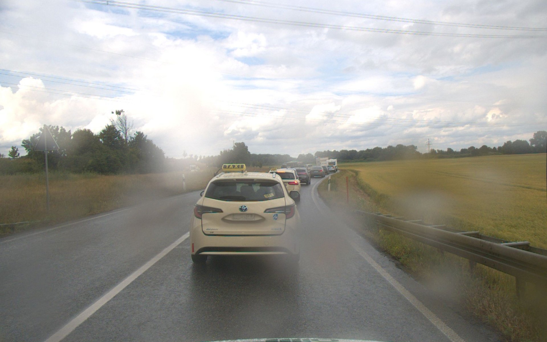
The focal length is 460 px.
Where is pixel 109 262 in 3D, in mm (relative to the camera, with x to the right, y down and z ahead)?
(-2763, 1477, 7554)

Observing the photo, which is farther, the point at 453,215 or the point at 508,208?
the point at 508,208

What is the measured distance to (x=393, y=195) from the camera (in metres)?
28.6

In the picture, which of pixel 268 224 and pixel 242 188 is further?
pixel 242 188

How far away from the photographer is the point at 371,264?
744cm

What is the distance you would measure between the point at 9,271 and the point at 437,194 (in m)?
27.7

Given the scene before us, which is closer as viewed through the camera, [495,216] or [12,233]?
[12,233]

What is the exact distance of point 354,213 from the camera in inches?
570

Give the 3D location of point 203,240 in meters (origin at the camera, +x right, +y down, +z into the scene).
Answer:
(-1.06, 0.97, 6.50)

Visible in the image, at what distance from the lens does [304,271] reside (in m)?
6.56

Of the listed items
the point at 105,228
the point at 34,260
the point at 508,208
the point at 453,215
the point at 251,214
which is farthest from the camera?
the point at 508,208

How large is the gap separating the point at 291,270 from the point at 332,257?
163cm

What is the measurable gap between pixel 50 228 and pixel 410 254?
904 cm

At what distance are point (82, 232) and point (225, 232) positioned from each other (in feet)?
20.3

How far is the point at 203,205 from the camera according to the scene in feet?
21.7

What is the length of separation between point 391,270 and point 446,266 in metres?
0.81

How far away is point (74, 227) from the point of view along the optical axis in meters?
12.0

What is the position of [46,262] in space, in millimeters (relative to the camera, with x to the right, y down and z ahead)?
(-3861, 1491, 7673)

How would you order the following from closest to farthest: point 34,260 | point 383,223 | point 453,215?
point 34,260 < point 383,223 < point 453,215

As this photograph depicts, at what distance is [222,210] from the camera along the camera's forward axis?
645 cm

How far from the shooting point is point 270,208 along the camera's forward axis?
656cm

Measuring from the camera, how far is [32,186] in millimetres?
44349

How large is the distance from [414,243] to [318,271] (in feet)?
7.91
